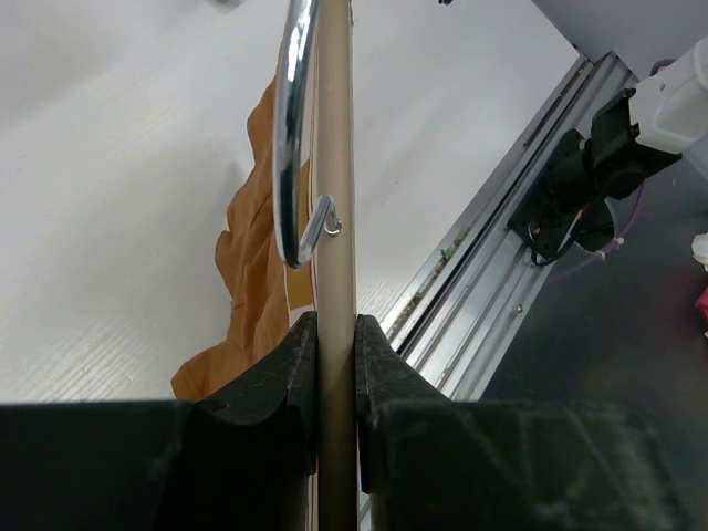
bar (x, y): <335, 221>
sensor-to-point <564, 395> distance: 483 mm.
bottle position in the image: No bottle in view.
point <521, 61> distance from lens: 599 mm.
